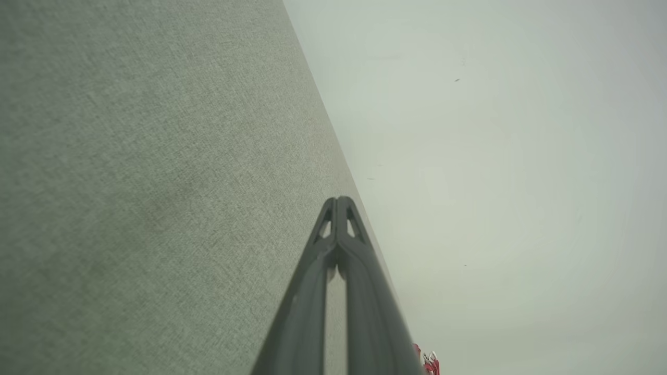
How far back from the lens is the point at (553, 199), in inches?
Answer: 25.5 inches
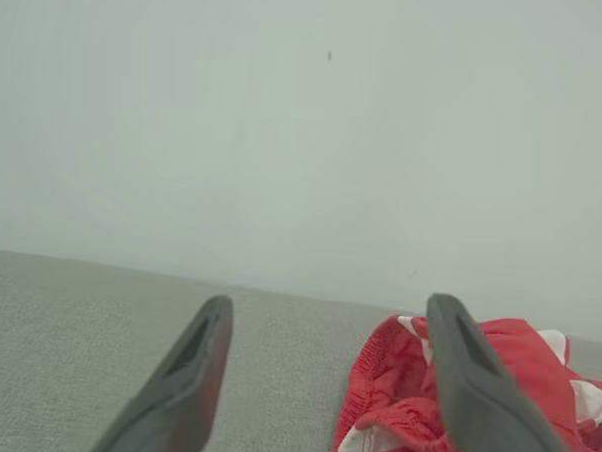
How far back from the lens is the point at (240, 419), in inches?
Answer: 11.7 inches
